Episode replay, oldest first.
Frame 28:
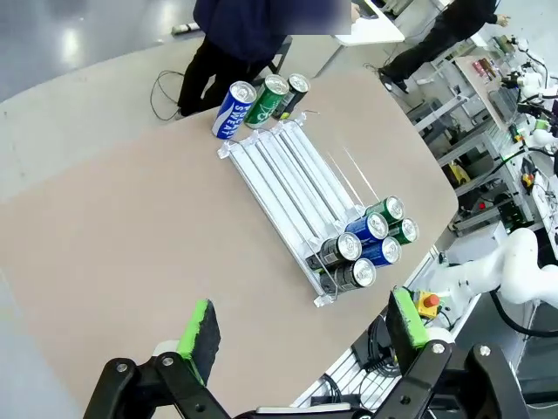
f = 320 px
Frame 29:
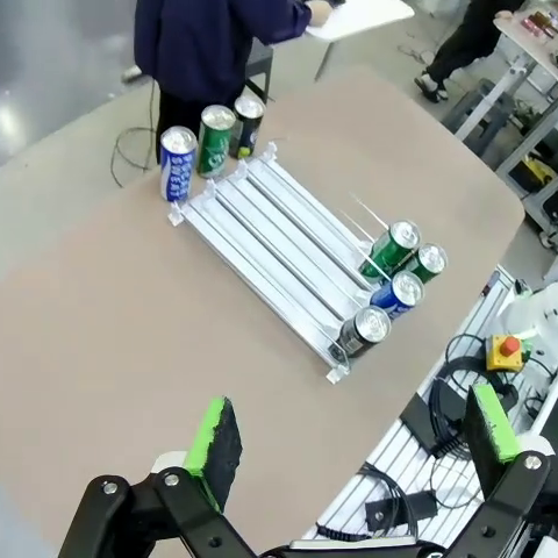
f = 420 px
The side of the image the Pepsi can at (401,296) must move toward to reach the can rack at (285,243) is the left.
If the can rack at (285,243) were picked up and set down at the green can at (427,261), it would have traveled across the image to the right.
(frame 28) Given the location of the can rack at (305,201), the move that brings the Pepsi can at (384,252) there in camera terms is 136 mm left, 98 mm up and 127 mm forward.
